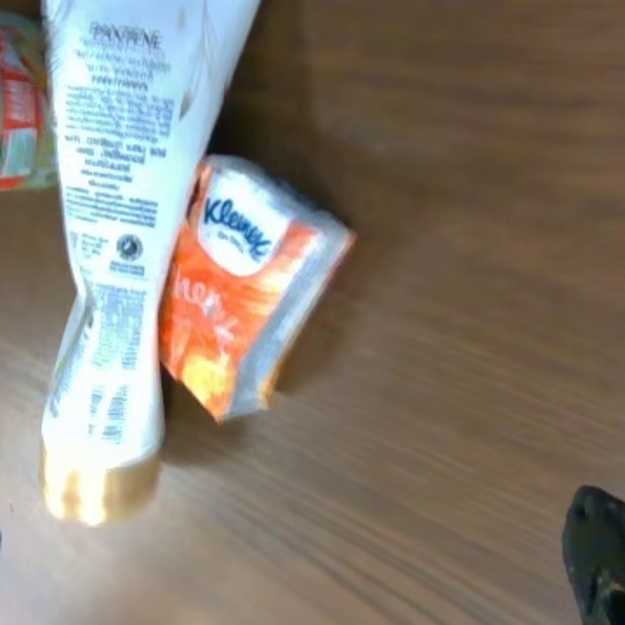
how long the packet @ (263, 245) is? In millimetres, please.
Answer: I make the packet @ (263, 245) about 75 millimetres.
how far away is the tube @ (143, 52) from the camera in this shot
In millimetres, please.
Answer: Looks like 172 millimetres.
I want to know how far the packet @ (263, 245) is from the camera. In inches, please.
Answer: Depth: 7 inches.
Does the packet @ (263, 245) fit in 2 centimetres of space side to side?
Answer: no
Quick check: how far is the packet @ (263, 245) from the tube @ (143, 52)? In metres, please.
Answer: Around 0.07 metres.
